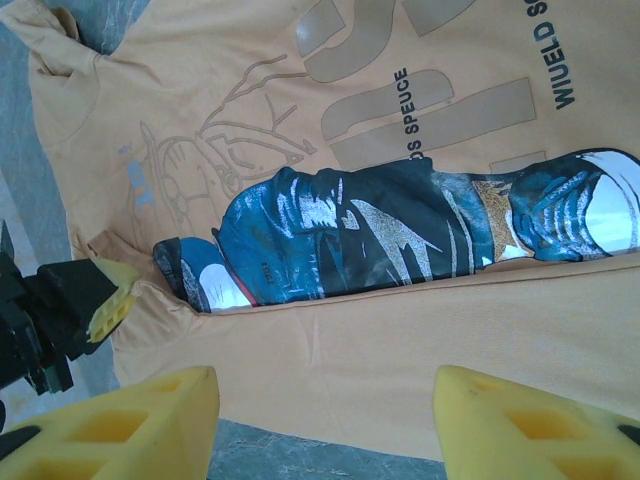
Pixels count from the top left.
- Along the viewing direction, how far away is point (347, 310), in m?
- Approximately 0.237 meters
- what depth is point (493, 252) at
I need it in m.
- Approximately 0.174 meters
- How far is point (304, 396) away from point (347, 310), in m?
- Approximately 0.091 meters
